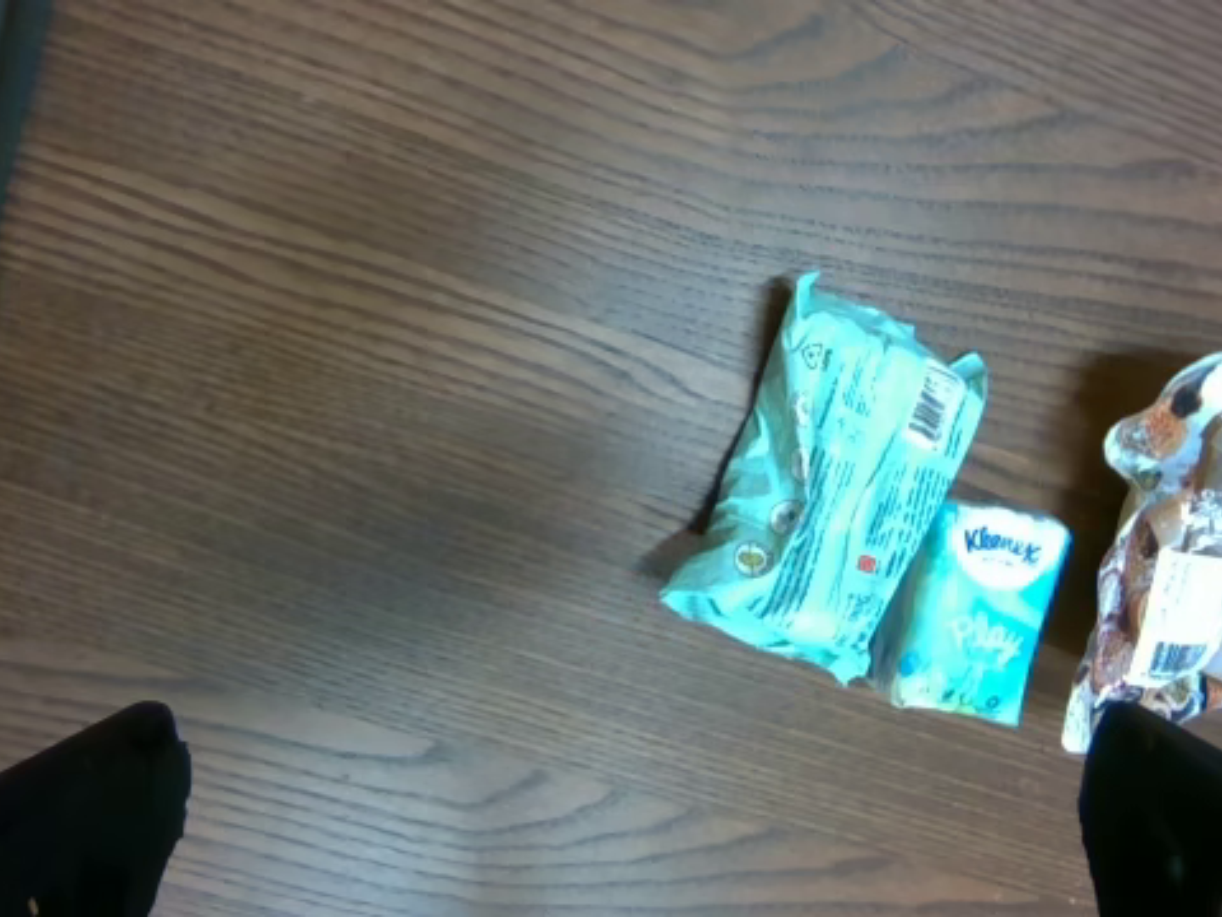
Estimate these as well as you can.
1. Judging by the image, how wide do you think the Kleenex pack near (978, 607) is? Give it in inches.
roughly 2 in
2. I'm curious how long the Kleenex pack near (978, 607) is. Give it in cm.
roughly 7 cm
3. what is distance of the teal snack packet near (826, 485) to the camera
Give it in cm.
roughly 27 cm
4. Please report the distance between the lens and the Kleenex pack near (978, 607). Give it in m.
roughly 0.27 m
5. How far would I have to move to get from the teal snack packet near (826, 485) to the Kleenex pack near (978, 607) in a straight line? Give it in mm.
roughly 63 mm
